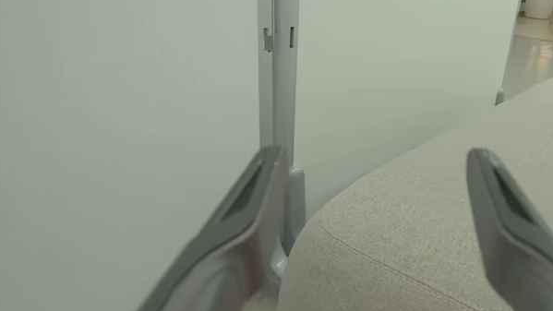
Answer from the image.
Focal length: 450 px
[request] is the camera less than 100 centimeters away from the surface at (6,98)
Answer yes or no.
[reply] yes
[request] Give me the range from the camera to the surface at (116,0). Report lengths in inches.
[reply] 21.5 inches
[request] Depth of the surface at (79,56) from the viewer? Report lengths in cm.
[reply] 54.3 centimeters
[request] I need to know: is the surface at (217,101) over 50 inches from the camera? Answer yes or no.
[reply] no
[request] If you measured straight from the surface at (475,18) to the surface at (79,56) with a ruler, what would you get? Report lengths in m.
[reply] 0.999 meters
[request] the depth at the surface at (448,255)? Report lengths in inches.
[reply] 16.8 inches
